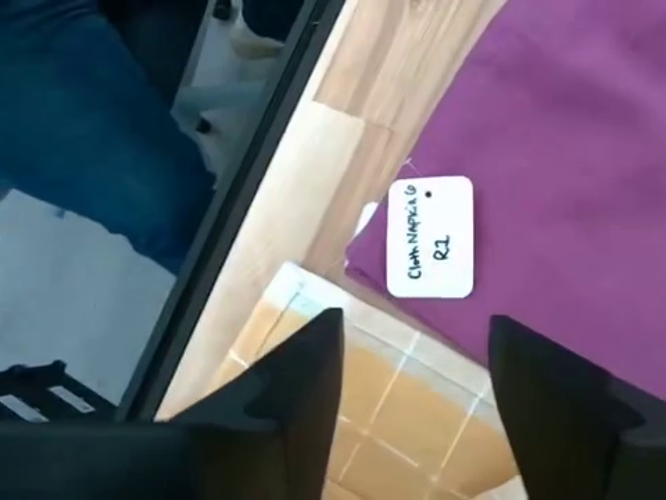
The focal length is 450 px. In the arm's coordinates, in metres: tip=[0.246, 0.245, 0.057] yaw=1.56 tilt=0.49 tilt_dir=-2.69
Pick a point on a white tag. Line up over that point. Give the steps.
White tag: at (430, 236)
Going straight down, the gripper lands at: (447, 310)
Error right in the image ≈ -0.006 m
Error up in the image ≈ 0.031 m
Image right, in the arm's axes = (cos(yaw), sin(yaw)) = (cos(1.56), sin(1.56)) = (0.011, 1.000)
Image up, in the arm's axes = (-sin(yaw), cos(yaw)) = (-1.000, 0.011)
Move = error right * image right + error up * image up = -0.006 * (0.011, 1.000) + 0.031 * (-1.000, 0.011) = (-0.031, -0.006) m
Goal = tip + move = (0.246, 0.245) + (-0.031, -0.006) = (0.215, 0.239) m
Length of the move = sqrt((-0.031)^2 + (-0.006)^2) = 0.032 m
Lined up already (within 0.02 m)? 0.032 >= 0.02, so no
